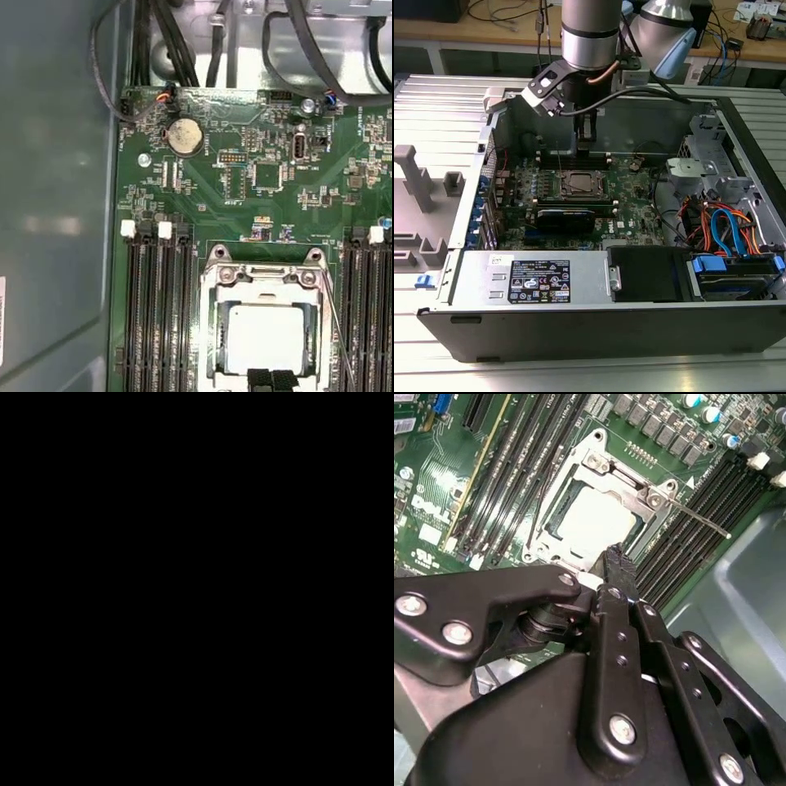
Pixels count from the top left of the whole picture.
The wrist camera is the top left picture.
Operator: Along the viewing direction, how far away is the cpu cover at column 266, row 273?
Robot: The camera is 22.2 cm from the cpu cover at column 266, row 273.
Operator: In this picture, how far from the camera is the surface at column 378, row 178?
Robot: Approximately 22.4 cm.
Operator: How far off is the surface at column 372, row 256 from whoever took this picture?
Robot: 21.7 cm, roughly.
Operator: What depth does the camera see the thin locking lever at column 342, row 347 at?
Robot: Looks like 21.5 cm.
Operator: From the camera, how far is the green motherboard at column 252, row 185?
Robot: Depth: 23.3 cm.
